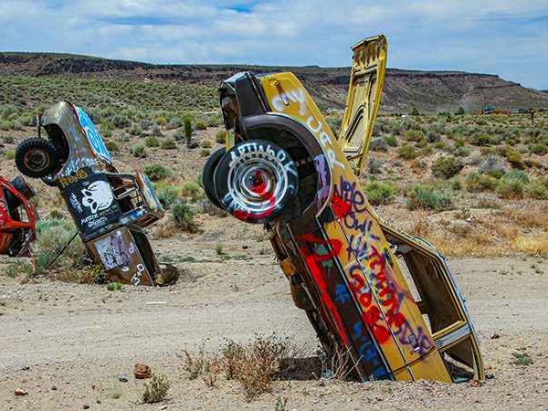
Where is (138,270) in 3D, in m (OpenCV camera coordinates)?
(-2.26, 1.09, 11.19)

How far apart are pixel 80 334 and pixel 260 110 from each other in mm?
4187

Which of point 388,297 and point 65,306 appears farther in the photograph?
point 65,306

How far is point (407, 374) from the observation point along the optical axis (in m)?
5.47

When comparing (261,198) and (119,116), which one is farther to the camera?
(119,116)

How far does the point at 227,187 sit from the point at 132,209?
6.72 metres

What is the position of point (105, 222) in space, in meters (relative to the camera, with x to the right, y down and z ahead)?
(-2.79, 0.28, 11.09)

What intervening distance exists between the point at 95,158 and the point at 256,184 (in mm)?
6950

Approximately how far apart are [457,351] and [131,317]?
4437mm

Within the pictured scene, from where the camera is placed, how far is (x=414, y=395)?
17.1ft

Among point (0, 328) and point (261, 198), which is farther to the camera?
point (0, 328)

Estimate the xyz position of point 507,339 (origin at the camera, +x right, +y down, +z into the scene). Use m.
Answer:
(2.58, 1.48, 7.59)

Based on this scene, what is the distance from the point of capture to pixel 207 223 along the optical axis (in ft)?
60.8

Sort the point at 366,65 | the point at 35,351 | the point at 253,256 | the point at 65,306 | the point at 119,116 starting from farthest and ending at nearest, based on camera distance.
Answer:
the point at 119,116 > the point at 253,256 > the point at 65,306 > the point at 35,351 > the point at 366,65

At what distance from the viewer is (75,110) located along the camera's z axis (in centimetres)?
1121

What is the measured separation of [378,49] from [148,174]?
2203 cm

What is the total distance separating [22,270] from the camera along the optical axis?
11.5m

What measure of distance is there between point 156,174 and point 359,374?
73.9 feet

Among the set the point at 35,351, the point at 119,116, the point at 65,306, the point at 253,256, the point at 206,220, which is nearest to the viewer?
the point at 35,351

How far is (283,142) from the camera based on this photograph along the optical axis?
5.23m

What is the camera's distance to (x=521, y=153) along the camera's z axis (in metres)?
34.3

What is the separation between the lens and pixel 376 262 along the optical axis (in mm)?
5385

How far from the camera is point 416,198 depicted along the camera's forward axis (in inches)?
794
